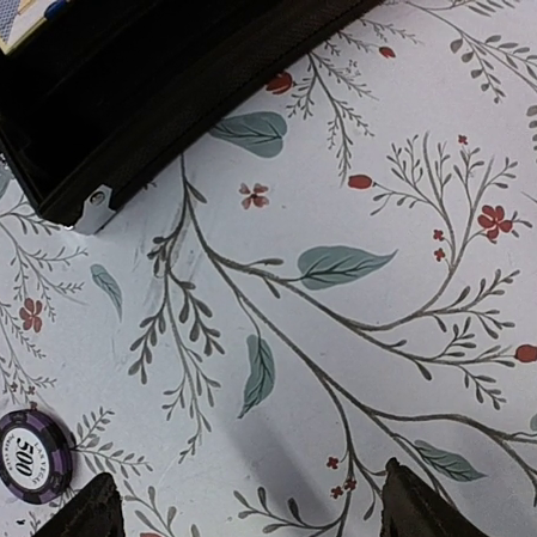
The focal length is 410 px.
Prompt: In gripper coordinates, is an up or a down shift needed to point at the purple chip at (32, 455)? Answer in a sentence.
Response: To aim directly at the purple chip at (32, 455), the end effector must shift, in its own frame, down.

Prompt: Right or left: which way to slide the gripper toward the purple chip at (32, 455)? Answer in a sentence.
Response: Relative to the end effector, the purple chip at (32, 455) falls on the left.

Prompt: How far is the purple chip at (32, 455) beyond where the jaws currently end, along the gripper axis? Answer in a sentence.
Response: Along where the gripper points, the separation between its tips and the purple chip at (32, 455) is 3.4cm.

